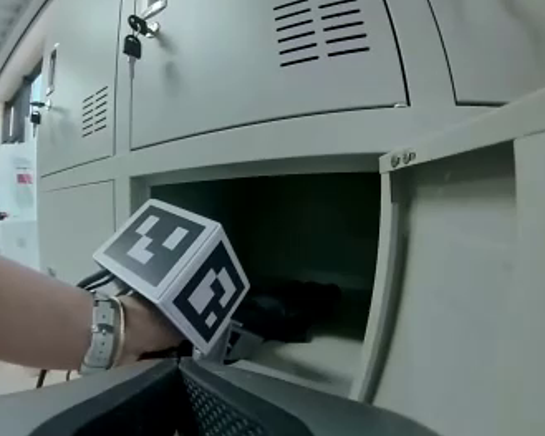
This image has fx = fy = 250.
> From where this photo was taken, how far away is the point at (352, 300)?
19.3 inches
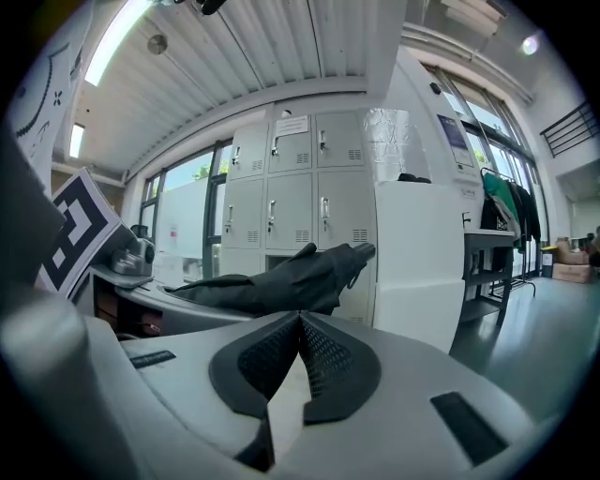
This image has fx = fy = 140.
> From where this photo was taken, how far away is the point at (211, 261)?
67.1 inches
